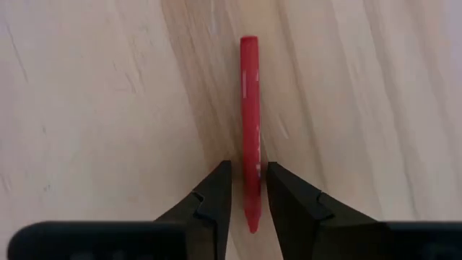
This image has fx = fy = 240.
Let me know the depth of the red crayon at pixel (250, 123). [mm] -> 96 millimeters.
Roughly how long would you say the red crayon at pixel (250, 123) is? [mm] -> 83 millimeters.
